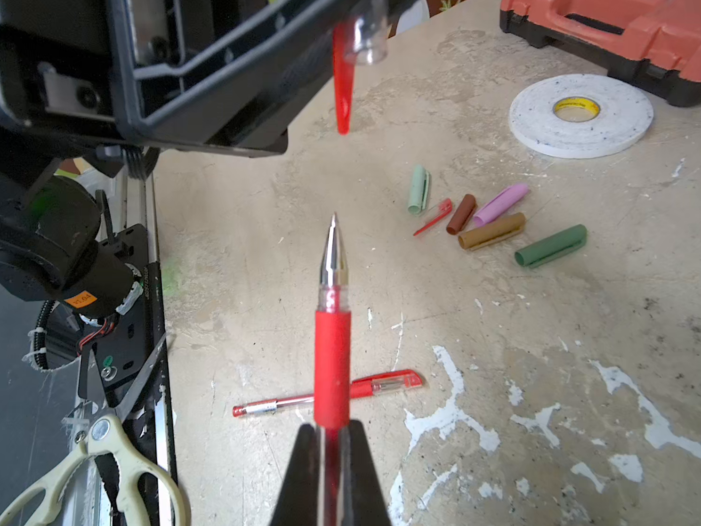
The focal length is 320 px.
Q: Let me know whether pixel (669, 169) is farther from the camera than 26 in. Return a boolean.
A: false
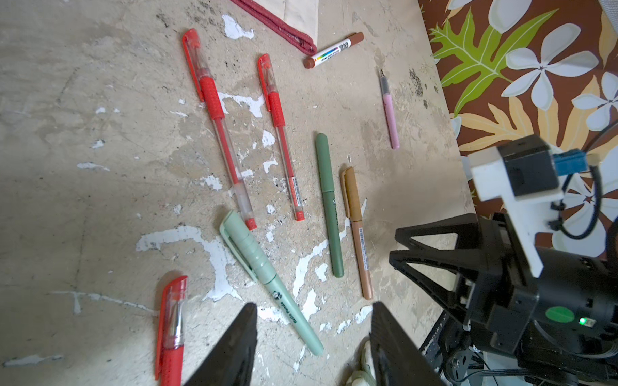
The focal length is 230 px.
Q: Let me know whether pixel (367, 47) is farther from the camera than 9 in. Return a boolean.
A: true
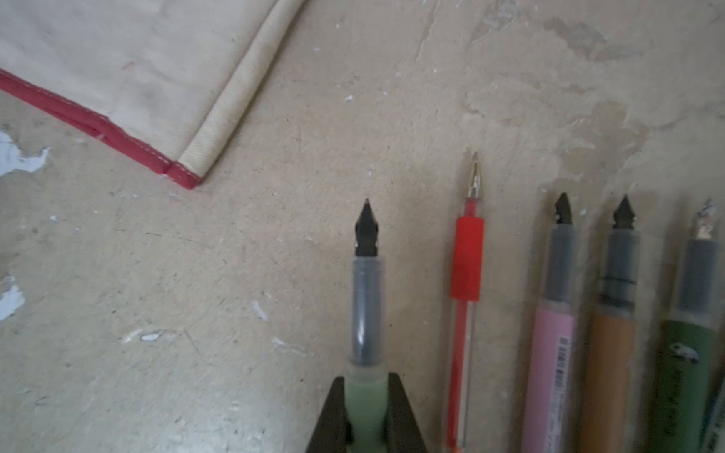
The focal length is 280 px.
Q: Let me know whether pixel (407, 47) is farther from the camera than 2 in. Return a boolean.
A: true
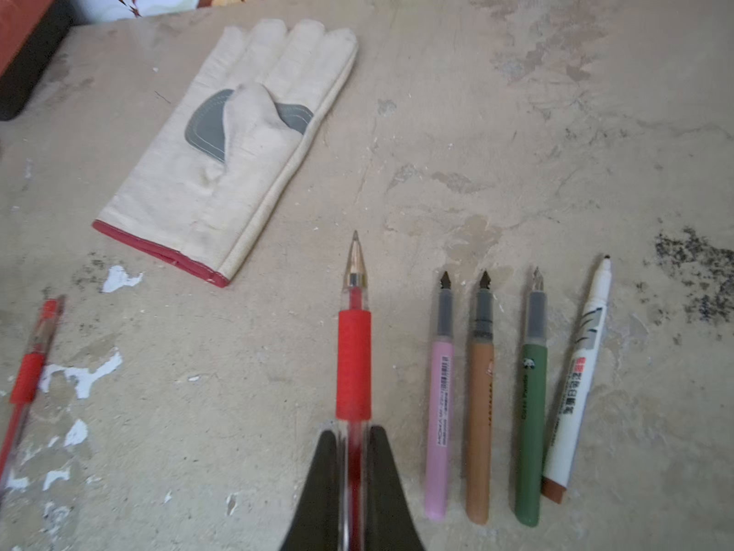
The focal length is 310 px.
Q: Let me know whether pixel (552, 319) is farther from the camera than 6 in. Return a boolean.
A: true
